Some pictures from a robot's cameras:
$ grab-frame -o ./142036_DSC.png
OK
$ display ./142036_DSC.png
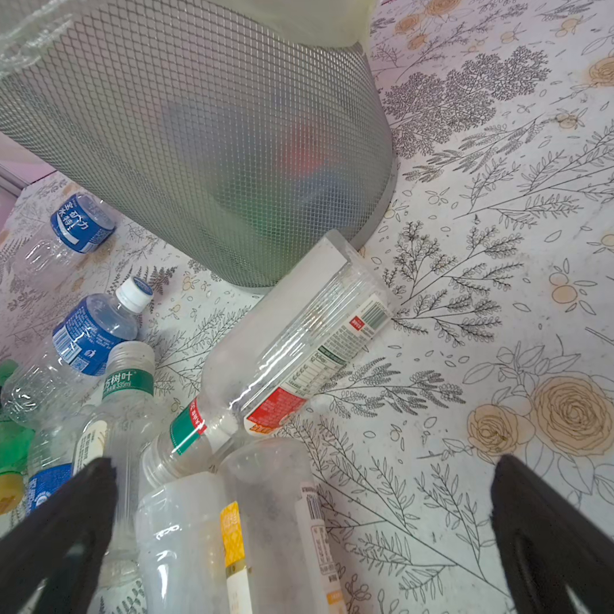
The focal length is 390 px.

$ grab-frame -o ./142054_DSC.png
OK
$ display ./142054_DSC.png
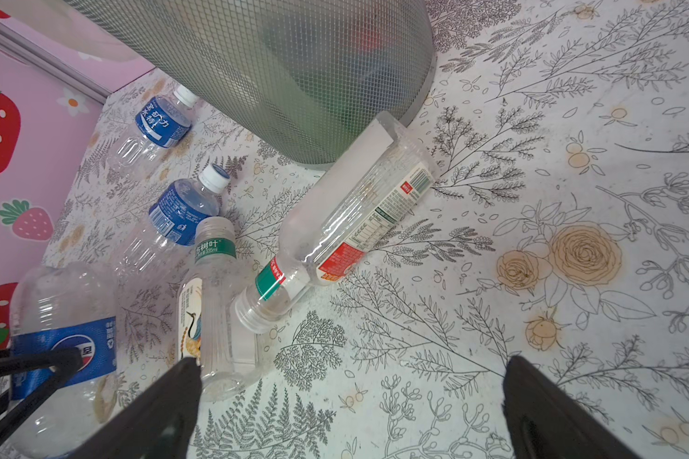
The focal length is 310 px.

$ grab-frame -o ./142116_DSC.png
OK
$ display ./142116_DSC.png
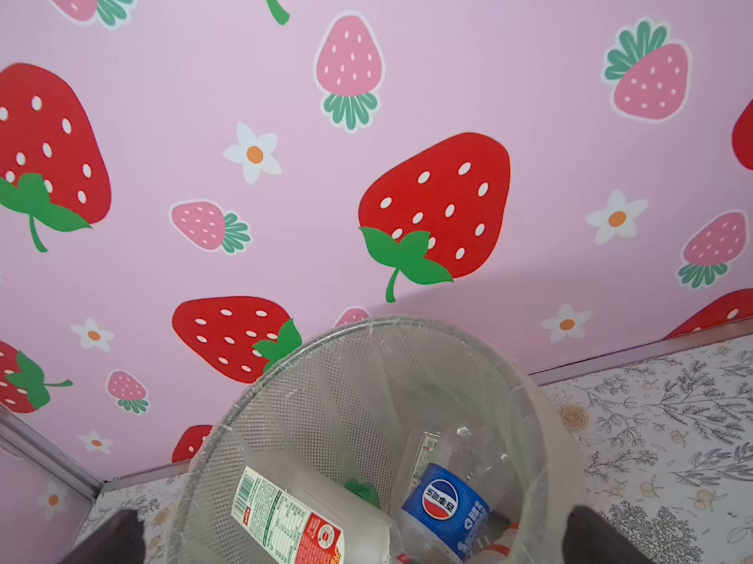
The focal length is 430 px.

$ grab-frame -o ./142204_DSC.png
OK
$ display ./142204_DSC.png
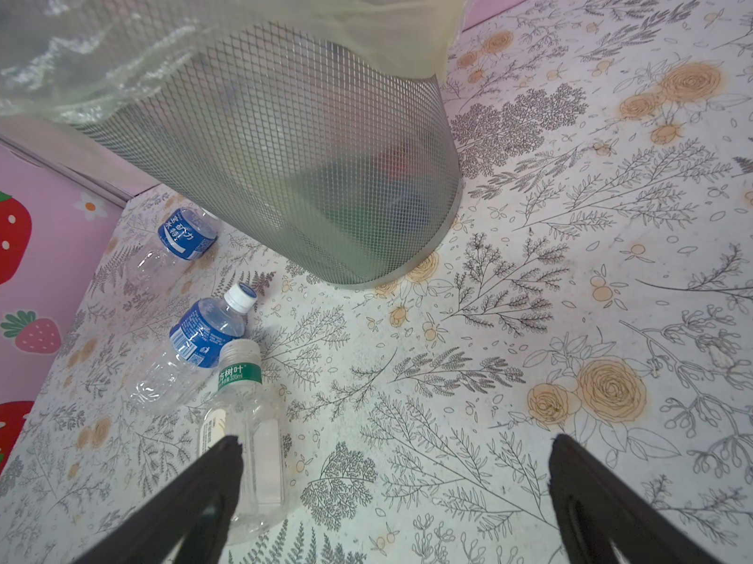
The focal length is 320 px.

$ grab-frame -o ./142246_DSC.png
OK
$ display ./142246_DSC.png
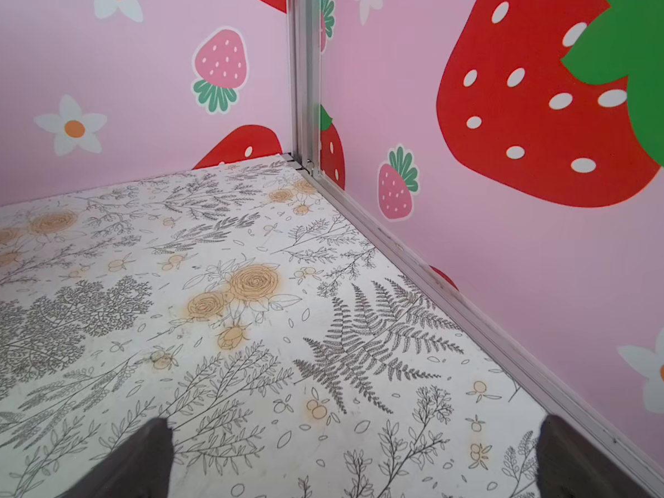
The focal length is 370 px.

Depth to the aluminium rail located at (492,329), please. 29.1cm
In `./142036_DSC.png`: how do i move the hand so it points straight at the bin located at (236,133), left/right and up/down Left: 3.4cm, up: 5.1cm
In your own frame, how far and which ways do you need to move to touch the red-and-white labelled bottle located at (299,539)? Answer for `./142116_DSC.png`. Left: 3.6cm, down: 19.3cm, forward: 13.3cm
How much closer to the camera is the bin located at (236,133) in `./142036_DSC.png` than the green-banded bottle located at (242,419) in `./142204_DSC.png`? 7.4cm
